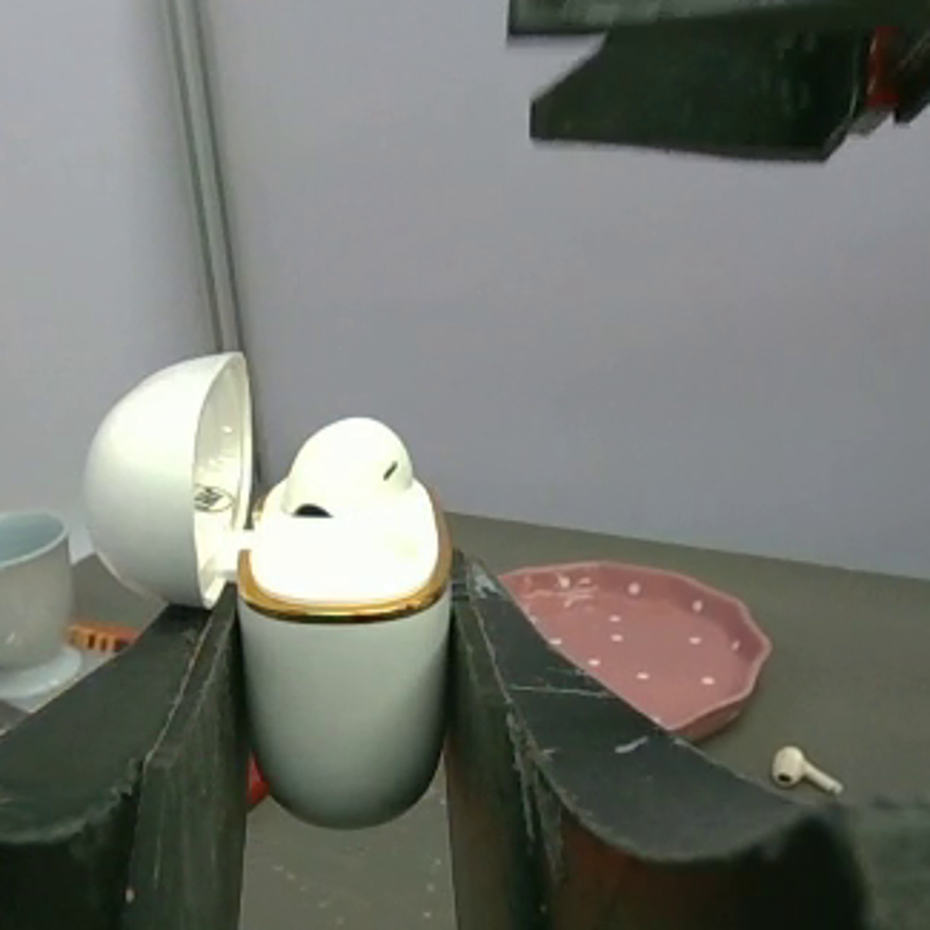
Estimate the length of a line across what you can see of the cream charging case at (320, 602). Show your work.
True size ≈ 5.2 cm
Opposite edges: (156, 375), (436, 762)
Size in pixels = √((436 − 156)² + (762 − 375)²) = 478 px
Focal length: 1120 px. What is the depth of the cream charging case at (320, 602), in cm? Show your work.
Depth = focal length × true size / size in pixels = 1120 × 5.2 / 478 = 12.2 cm
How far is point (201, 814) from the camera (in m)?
0.090
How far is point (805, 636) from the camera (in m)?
0.662
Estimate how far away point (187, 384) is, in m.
0.125
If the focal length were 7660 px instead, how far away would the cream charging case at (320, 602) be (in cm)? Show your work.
Depth = focal length × true size / size in pixels = 7660 × 5.2 / 478 = 83.3 cm
